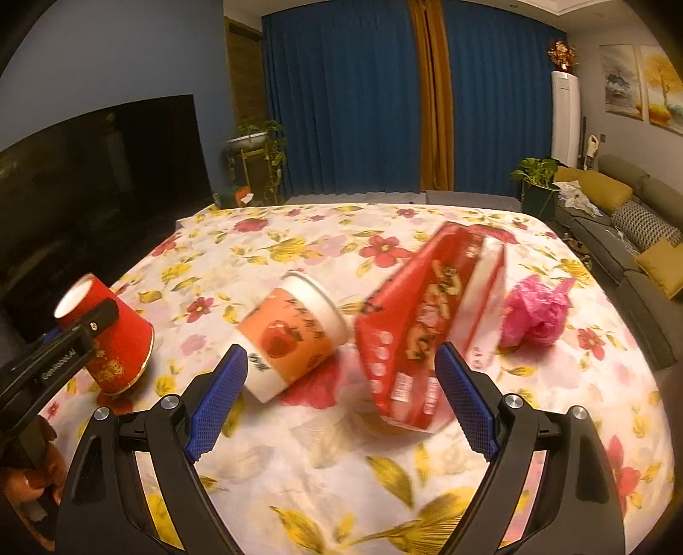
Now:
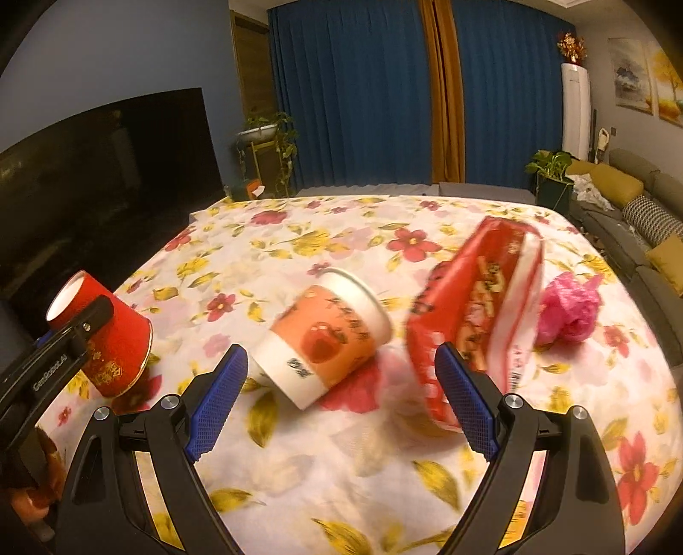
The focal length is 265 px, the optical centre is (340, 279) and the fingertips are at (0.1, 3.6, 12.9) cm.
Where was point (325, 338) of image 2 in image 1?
[282, 336]
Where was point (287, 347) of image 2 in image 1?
[249, 344]
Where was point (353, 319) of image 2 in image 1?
[308, 318]
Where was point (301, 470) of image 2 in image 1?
[261, 460]
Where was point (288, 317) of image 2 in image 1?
[251, 317]
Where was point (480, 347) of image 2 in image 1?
[434, 347]
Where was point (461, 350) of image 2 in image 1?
[414, 350]
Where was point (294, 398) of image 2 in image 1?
[255, 391]
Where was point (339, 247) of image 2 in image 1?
[313, 254]
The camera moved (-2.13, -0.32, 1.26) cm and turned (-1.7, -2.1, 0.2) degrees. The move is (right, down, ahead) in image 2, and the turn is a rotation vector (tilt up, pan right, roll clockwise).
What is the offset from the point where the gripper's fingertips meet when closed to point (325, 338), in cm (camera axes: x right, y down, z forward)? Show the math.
Match in image 1: (282, 336)
Lens distortion: too large to triangulate
Depth by eye: about 14.9 cm
Right of the camera = (x - centre x) * depth / focal length = (325 - 340) * 14.9 / 265 = -0.8 cm
Down from the camera = (y - centre y) * depth / focal length = (338 - 279) * 14.9 / 265 = 3.3 cm
Offset = (right, down, depth) - fingertips = (-0.8, 3.3, 14.9) - (0.1, 3.6, 12.9) = (-0.9, -0.3, 2.0) cm
Would closing now pinch that exact spot? no
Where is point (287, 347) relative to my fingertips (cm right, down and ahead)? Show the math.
Match in image 1: (249, 344)
Lens distortion: too large to triangulate
Depth by eye: about 14.5 cm
Right of the camera: about -3.0 cm
Down from the camera: about 3.9 cm
Offset = (right, down, depth) - fingertips = (-3.0, 3.9, 14.5) - (0.1, 3.6, 12.9) = (-3.1, 0.3, 1.6) cm
Would closing now pinch that exact spot? maybe
